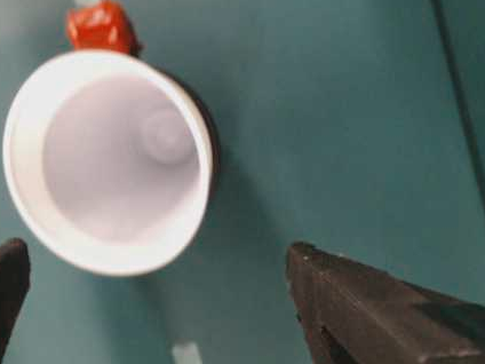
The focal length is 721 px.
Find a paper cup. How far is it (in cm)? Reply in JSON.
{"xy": [107, 160], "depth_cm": 30.2}
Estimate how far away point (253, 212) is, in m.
0.338
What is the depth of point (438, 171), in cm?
32.9
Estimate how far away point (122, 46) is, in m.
0.278
